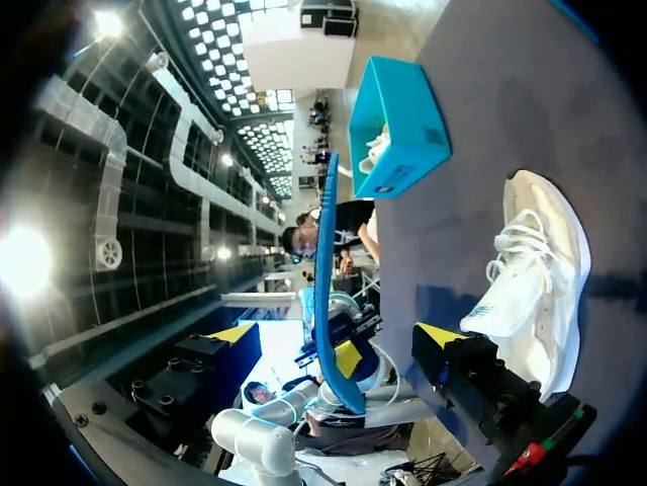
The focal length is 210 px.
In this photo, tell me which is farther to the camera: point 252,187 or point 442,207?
point 252,187

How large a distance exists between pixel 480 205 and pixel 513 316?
259mm

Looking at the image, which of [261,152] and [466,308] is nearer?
[466,308]

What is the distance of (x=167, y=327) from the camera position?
4.261m

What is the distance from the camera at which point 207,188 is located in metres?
6.198

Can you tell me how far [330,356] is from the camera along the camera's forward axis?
16.2 centimetres

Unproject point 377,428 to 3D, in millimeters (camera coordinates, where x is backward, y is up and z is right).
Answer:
(-1156, -1350, 300)

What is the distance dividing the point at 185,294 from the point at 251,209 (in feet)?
14.351

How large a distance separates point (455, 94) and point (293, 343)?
2014 mm

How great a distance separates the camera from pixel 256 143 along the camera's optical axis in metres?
7.339

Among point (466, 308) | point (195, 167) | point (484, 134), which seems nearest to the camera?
point (484, 134)

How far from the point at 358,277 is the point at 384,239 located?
79.14 inches

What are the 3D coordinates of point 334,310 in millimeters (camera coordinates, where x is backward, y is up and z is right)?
(-362, -107, -6)

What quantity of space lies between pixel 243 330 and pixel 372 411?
163.9 centimetres

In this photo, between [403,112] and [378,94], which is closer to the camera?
[403,112]

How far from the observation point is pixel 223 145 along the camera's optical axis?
22.293ft

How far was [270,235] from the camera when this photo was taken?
326.98 inches

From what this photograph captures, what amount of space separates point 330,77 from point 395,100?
18.648 ft

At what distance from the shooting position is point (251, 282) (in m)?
7.715

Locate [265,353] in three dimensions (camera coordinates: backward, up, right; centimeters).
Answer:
(-172.3, -97.1, -66.9)

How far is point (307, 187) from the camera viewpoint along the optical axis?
26.160 feet

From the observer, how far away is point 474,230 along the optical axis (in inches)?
13.07

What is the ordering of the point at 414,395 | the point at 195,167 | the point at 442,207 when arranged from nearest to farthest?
the point at 442,207 → the point at 414,395 → the point at 195,167
